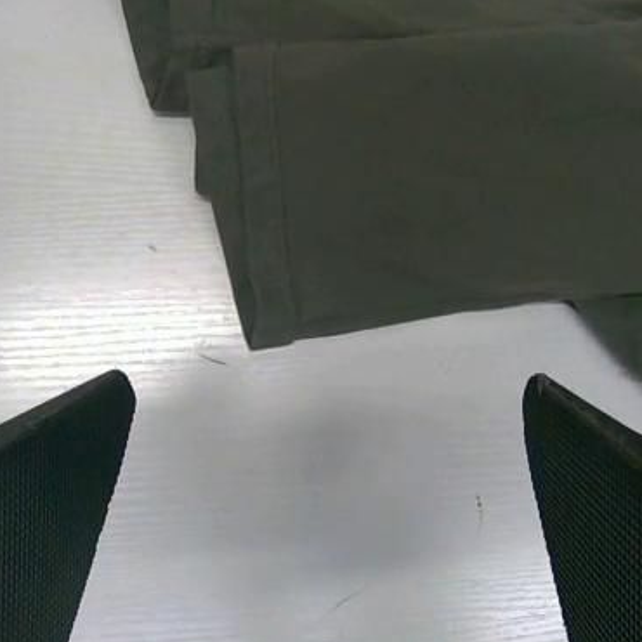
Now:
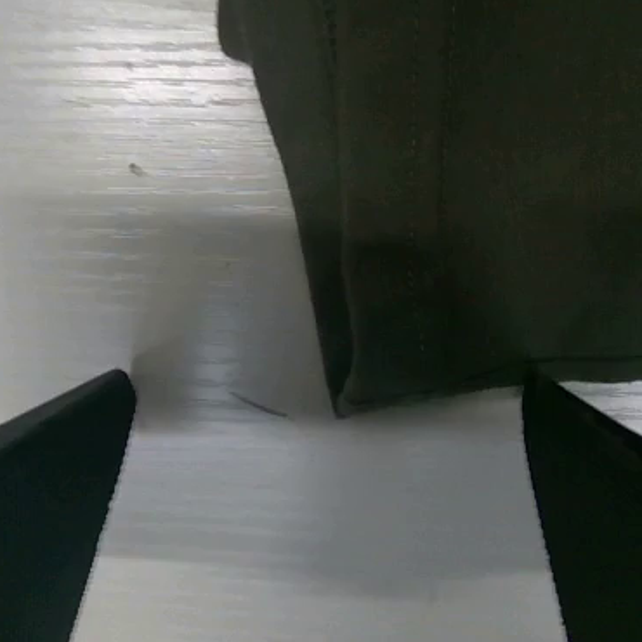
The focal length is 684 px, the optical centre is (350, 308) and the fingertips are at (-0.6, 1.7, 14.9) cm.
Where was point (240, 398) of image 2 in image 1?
[202, 356]
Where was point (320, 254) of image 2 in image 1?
[237, 271]
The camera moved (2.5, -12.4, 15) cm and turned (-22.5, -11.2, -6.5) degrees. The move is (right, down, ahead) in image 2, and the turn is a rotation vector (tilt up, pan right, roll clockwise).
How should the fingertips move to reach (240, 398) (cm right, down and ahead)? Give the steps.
Match in image 1: (202, 356)
Lens distortion: small
With the camera's turn undone = (202, 356) rotated by (22.5, 11.2, 6.5) degrees = (346, 71)
Parallax in y = 71 − 398 = -327 px
Pixels from centre = 71 − 308 = -237 px
Depth = (focal length × move down − pixels from centre × move ahead) ÷ parallax = (684 × (-12.4) − (-237) × 15) ÷ (-327) = (-8481.6 − (-3555)) ÷ (-327) = -4926.6 ÷ (-327) = 15.1 cm
Right of the camera = (x − centre x) × depth ÷ focal length = (240 − 350) × 15.1 ÷ 684 = -2.4 cm
Down from the camera = (y − centre y) × depth ÷ focal length = (398 − 308) × 15.1 ÷ 684 = 2.0 cm
Offset = (right, down, depth) − fingertips = (-2.4, 2.0, 15.1) − (-0.6, 1.7, 14.9) = (-1.8, 0.3, 0.2) cm
Between the fingers? yes
